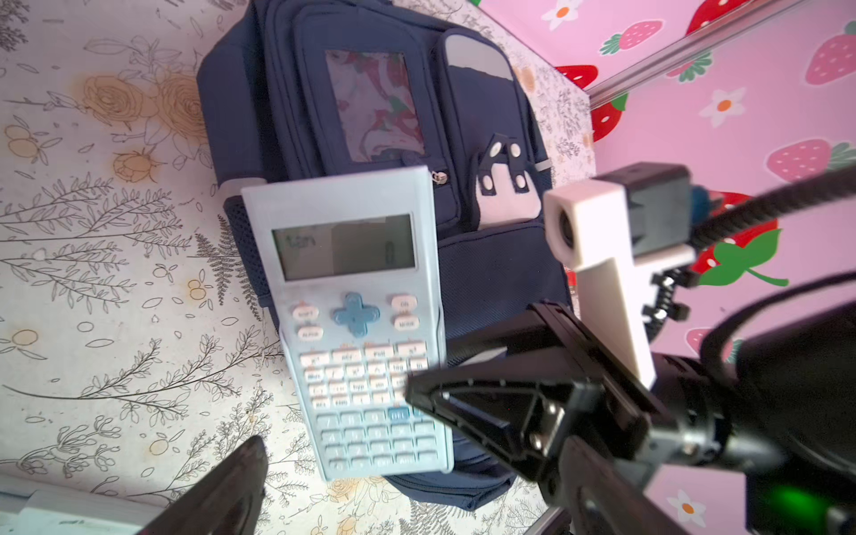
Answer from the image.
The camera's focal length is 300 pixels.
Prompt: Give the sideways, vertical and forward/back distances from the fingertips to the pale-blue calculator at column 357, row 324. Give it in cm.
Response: left by 2.6, then up by 0.8, then forward by 5.5

